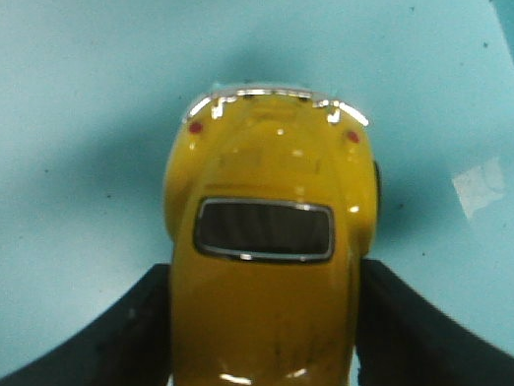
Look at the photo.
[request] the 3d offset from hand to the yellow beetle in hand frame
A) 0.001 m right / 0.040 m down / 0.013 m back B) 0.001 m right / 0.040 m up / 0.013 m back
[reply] B) 0.001 m right / 0.040 m up / 0.013 m back
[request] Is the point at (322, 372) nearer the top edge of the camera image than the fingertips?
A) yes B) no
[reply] B) no
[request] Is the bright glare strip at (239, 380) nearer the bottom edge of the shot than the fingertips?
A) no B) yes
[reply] B) yes
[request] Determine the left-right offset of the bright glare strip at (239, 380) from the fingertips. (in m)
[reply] 0.005 m left
